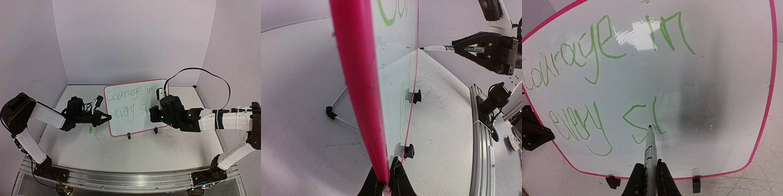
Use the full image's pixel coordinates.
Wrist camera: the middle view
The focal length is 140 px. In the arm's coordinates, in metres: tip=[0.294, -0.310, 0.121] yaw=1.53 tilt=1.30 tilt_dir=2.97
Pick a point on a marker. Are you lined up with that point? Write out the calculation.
Marker: pixel (436, 48)
Going straight down, the gripper lands at: (354, 186)
Error right in the picture ≈ 0.068 m
Error up in the picture ≈ 0.178 m
Picture right, in the arm's axes = (cos(yaw), sin(yaw)) = (cos(1.53), sin(1.53)) = (0.041, 0.999)
Picture up, in the arm's axes = (-sin(yaw), cos(yaw)) = (-0.999, 0.041)
Move = error right × picture right + error up × picture up = 0.068 × (0.041, 0.999) + 0.178 × (-0.999, 0.041) = (-0.175, 0.075) m
Target = tip + move = (0.294, -0.310) + (-0.175, 0.075) = (0.119, -0.235) m
Length of the move = √((-0.175)² + 0.075²) = 0.190 m
Lined up (within 0.02 m)? 0.190 ≥ 0.02, so no
